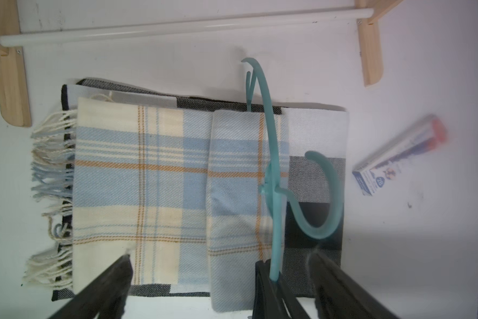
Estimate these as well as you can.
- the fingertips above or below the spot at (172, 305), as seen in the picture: above
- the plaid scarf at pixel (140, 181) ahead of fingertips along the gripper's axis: 160 mm
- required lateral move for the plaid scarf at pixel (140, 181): left
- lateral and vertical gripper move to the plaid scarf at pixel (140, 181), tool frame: 119 mm to the left and 58 mm down
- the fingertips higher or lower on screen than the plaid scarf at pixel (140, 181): lower
